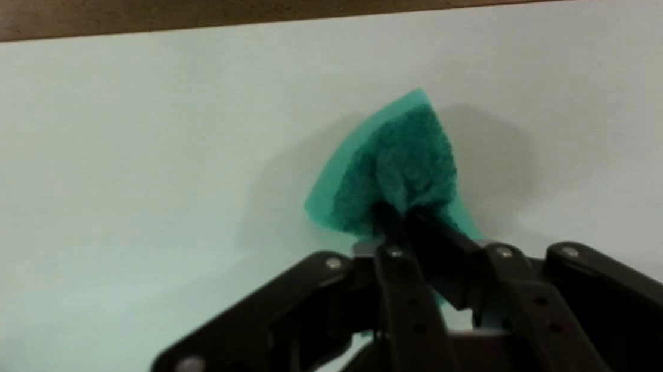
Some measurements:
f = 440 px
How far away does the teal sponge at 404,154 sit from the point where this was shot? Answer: approximately 0.166 m
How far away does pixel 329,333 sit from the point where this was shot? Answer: approximately 0.123 m
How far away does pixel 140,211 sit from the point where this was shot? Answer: approximately 0.178 m
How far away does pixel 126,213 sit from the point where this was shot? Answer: approximately 0.177 m
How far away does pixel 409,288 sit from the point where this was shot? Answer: approximately 0.102 m
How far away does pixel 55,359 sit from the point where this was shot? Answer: approximately 0.187 m
